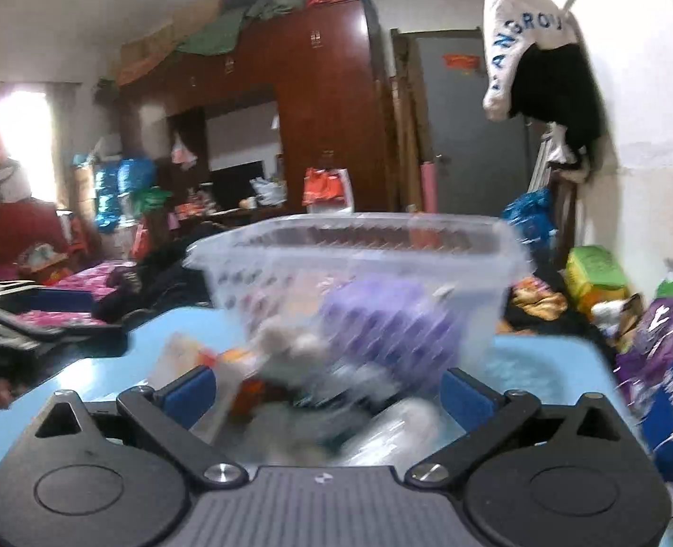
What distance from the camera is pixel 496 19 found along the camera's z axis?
0.918 m

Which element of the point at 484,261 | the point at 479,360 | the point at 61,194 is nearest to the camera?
the point at 484,261

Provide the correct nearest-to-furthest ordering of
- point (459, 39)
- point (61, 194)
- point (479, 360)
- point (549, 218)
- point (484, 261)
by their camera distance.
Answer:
1. point (484, 261)
2. point (479, 360)
3. point (549, 218)
4. point (459, 39)
5. point (61, 194)

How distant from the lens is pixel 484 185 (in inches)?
96.02

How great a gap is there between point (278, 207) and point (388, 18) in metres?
1.942

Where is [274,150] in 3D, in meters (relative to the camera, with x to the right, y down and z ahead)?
(-0.550, -1.102, 2.983)

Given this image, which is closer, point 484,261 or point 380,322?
point 484,261

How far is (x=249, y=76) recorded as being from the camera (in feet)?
8.039

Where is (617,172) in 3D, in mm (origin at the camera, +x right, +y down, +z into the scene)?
(951, -352, 874)

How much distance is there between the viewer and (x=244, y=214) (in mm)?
2837

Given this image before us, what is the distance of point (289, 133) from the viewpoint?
2.494m

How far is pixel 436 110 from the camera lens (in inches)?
93.66

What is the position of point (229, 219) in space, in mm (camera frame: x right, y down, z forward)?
(-908, -462, 2884)

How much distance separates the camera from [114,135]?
3.004 meters

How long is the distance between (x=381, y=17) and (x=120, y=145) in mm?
2872

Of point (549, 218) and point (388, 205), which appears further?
point (388, 205)

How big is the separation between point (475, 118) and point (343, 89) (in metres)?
0.998

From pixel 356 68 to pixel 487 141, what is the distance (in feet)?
3.594

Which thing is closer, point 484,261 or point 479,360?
point 484,261

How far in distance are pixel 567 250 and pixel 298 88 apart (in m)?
2.096

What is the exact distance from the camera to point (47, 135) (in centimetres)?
240.9

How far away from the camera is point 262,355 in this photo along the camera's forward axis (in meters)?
0.209

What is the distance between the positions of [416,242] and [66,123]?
3.967m
